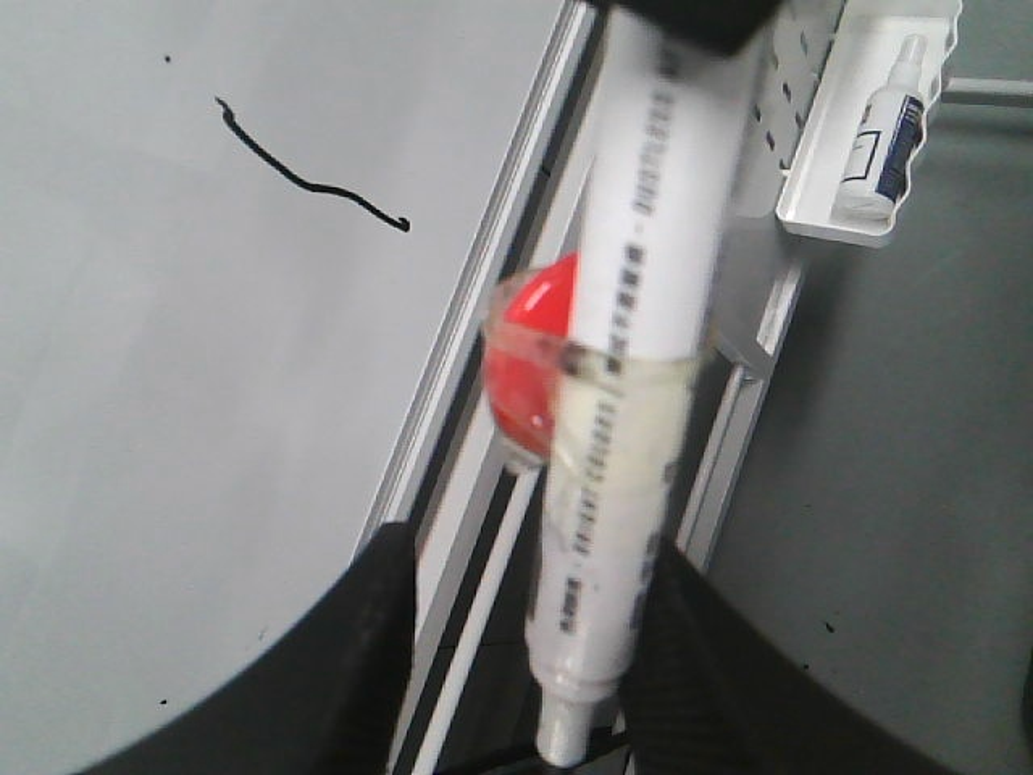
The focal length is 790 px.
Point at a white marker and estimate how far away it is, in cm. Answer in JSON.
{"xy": [675, 105], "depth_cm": 6.6}
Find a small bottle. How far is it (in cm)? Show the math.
Position in the image: (874, 186)
Edge pixels: (863, 216), (919, 36)
Apparent size = sqrt((919 - 863)^2 + (216 - 36)^2) = 189 px
Actual size ≈ 14.0 cm
Depth = focal length * actual size / apparent size = 790 * 14.0 / 189 = 58.5 cm
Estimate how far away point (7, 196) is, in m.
0.18
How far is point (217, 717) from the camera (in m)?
0.07
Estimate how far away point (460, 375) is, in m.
0.32
